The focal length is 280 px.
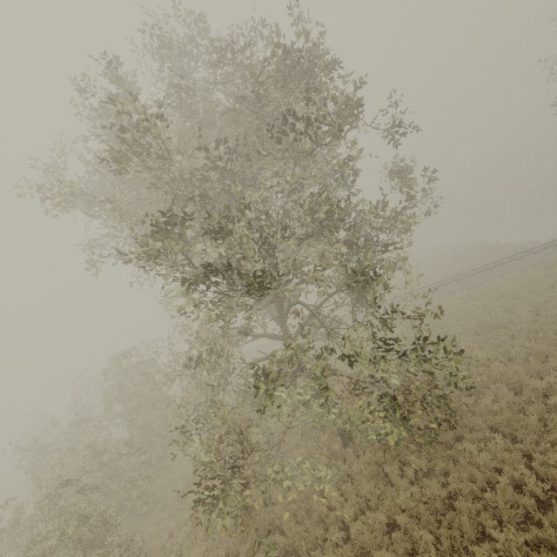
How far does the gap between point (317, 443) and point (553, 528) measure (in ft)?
27.1

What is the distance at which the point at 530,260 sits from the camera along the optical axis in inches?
903

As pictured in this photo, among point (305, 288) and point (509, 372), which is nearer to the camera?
point (305, 288)

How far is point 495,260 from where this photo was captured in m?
27.7

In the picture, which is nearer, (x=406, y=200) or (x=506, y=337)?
(x=406, y=200)

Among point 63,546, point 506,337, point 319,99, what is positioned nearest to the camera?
point 319,99

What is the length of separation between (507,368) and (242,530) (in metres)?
11.2

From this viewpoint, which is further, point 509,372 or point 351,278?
point 509,372

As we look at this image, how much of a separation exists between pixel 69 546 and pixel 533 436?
1462cm

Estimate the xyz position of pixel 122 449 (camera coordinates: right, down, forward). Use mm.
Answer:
(-7577, 8295, 13508)

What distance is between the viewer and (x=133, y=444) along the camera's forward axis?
14336 millimetres

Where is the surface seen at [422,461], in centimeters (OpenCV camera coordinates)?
(484, 616, 936)

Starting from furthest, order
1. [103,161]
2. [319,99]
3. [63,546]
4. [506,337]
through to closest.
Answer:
[506,337] → [63,546] → [319,99] → [103,161]

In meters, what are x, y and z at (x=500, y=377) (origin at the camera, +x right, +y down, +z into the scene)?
(9.21, 4.09, 11.54)

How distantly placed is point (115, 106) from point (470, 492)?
12868 mm

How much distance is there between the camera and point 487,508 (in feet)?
23.2

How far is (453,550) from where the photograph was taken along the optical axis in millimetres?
6895

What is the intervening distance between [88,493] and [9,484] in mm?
27013

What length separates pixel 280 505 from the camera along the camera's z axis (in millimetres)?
9680

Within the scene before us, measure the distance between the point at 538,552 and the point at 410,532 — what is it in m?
2.62

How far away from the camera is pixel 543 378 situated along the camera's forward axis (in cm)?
1095
